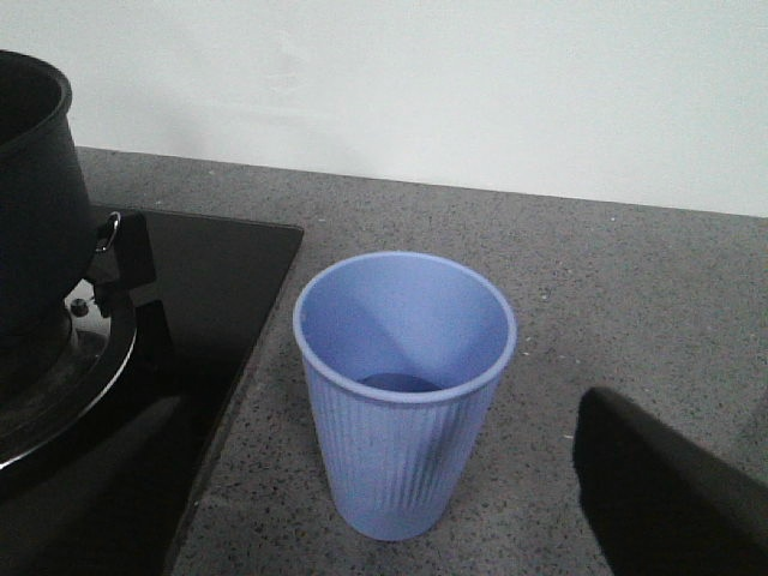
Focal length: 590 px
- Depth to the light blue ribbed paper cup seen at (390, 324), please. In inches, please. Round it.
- I'd estimate 10 inches.
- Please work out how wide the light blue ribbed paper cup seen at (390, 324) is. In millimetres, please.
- Somewhere near 73 millimetres.
